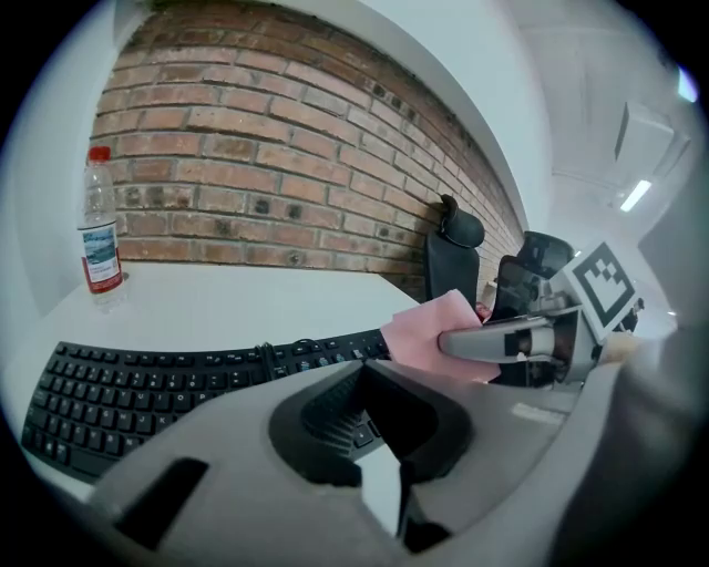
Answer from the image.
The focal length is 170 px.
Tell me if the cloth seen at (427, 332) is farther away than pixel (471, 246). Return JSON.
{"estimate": false}
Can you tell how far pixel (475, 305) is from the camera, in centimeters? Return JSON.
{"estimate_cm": 70}
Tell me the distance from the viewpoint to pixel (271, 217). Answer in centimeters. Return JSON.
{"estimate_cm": 36}
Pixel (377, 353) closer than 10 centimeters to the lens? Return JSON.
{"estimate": false}
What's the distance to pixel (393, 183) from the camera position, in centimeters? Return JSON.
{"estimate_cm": 48}
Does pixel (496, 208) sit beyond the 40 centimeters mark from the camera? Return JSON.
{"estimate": true}
